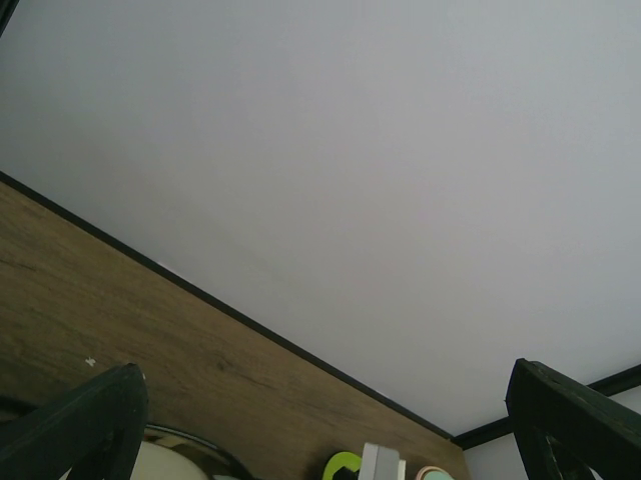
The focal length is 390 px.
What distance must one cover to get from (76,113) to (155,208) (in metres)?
0.147

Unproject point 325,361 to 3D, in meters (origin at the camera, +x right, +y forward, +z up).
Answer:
(0.001, 0.779, -0.235)

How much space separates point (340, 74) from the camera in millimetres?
447

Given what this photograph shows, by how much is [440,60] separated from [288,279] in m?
0.381

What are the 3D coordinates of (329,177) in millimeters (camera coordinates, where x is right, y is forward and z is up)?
(6, 528, 89)

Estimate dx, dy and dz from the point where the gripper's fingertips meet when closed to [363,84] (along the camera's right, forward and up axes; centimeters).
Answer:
(4.4, 36.0, 22.0)

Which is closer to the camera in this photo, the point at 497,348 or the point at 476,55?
the point at 476,55

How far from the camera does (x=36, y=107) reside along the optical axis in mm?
448

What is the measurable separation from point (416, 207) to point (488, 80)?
188 millimetres

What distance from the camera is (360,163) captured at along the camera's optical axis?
1.701 ft

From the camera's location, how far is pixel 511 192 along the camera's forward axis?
56.4 centimetres

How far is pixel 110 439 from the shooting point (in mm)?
80

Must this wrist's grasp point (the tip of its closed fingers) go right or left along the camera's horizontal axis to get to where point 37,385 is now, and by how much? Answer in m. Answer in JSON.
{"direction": "left", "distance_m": 0.281}

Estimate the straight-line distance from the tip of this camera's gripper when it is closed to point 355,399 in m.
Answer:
0.725

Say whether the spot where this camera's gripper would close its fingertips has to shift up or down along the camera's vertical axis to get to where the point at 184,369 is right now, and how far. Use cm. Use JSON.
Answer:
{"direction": "down", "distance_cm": 13.2}

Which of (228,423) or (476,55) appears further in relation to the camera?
(228,423)

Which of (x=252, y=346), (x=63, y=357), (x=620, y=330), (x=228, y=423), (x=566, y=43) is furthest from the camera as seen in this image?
(x=620, y=330)

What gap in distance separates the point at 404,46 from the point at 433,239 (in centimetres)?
28.7

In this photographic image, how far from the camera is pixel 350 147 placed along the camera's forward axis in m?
0.504

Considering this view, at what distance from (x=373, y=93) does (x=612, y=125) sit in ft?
1.063

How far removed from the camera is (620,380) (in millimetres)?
872

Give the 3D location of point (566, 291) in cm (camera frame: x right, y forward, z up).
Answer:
(43.8, 70.4, -8.7)

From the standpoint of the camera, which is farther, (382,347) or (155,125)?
(382,347)

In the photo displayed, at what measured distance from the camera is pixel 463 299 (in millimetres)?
699

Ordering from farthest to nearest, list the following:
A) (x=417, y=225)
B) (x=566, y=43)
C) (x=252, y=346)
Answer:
1. (x=252, y=346)
2. (x=417, y=225)
3. (x=566, y=43)

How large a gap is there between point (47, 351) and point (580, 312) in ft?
2.786

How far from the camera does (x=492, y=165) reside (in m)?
0.534
